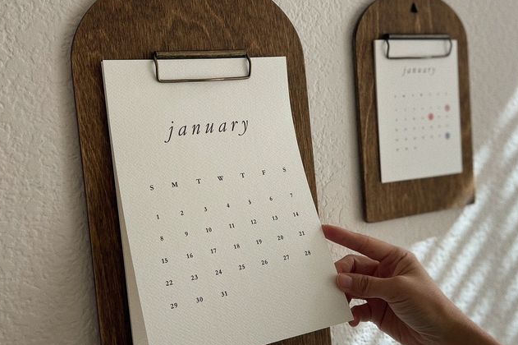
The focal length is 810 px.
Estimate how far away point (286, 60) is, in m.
0.640
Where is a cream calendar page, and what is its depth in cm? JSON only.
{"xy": [215, 214], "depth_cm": 59.6}
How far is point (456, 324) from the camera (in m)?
0.615
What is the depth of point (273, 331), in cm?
60.7
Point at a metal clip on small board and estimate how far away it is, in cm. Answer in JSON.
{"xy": [417, 37], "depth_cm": 71.6}
